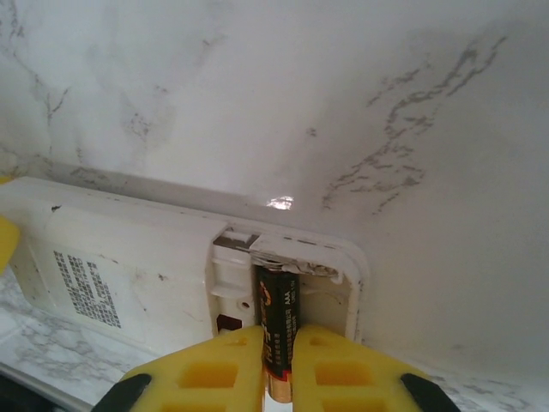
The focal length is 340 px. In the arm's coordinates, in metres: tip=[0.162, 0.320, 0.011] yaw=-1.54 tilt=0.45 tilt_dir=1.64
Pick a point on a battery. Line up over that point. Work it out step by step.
Battery: pixel (277, 287)
Spot straight below the gripper: (287, 321)
Error right in the image ≈ 0.003 m
Error up in the image ≈ 0.023 m
Image right, in the arm's axes = (cos(yaw), sin(yaw)) = (cos(-1.54), sin(-1.54)) = (0.031, -1.000)
Image up, in the arm's axes = (-sin(yaw), cos(yaw)) = (1.000, 0.031)
Move = error right × image right + error up × image up = 0.003 × (0.031, -1.000) + 0.023 × (1.000, 0.031) = (0.023, -0.002) m
Target = tip + move = (0.162, 0.320) + (0.023, -0.002) = (0.185, 0.318) m
Length of the move = √(0.023² + (-0.002)²) = 0.023 m
Lined up before moving (within 0.02 m)? 0.023 ≥ 0.02, so no
